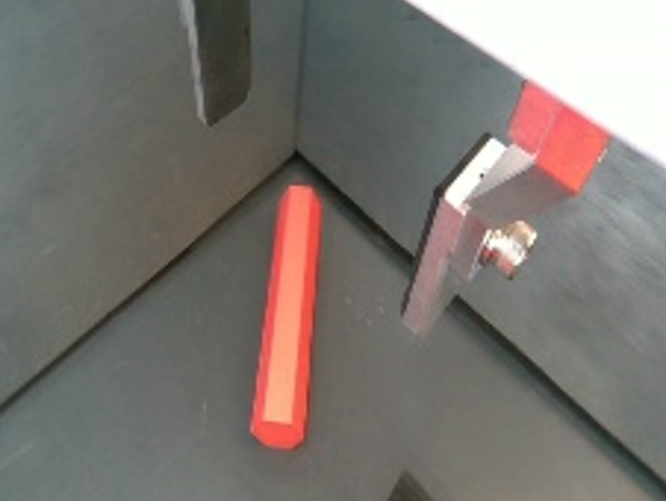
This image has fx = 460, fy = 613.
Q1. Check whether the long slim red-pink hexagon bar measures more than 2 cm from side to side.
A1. Yes.

